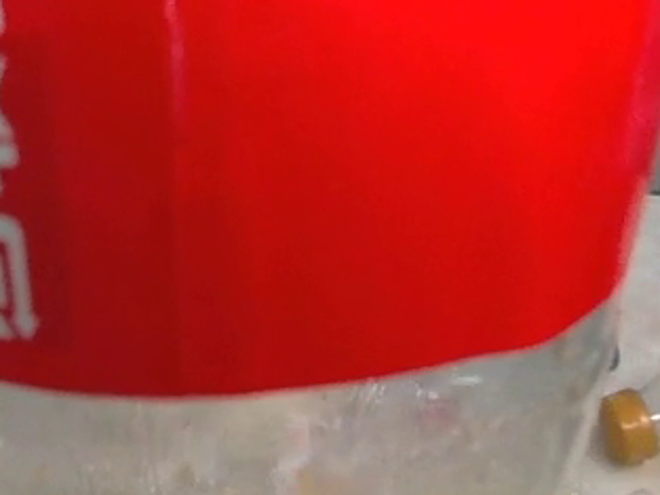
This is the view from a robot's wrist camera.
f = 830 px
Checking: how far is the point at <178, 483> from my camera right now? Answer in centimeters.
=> 5.1 centimeters.
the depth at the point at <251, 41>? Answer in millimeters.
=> 44 millimeters.
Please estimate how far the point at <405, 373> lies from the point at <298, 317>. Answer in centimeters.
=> 0.9 centimeters.
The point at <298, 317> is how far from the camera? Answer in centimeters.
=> 5.0 centimeters.
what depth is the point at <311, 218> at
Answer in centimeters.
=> 4.8 centimeters.
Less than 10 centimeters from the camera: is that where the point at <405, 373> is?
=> Yes.
